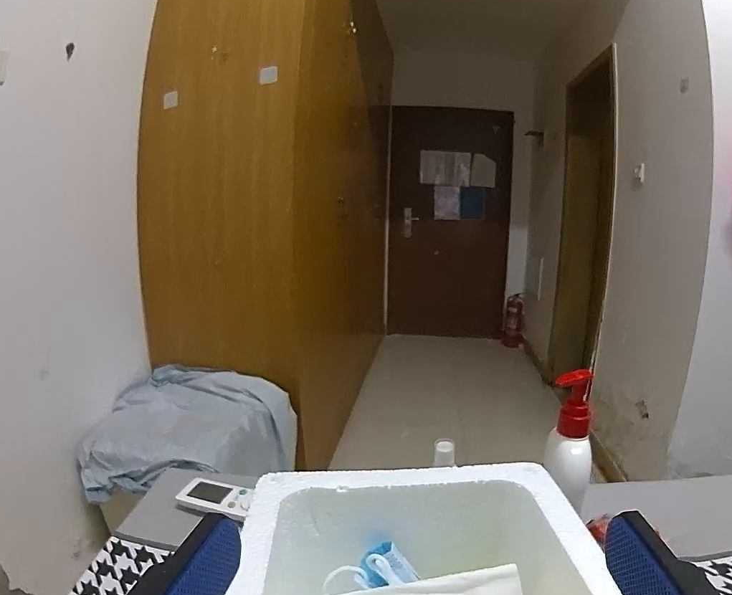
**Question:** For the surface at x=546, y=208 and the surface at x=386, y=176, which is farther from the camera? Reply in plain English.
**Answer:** The surface at x=386, y=176, by depth.

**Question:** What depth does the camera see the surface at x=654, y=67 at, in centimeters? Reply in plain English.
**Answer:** 131 centimetres, roughly.

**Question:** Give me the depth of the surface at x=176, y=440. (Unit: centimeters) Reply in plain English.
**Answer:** 107 centimetres, roughly.

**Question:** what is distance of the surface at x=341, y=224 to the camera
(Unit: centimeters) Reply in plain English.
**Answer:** I'd estimate 206 centimetres.

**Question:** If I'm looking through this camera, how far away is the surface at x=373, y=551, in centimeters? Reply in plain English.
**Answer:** Somewhere near 24 centimetres.

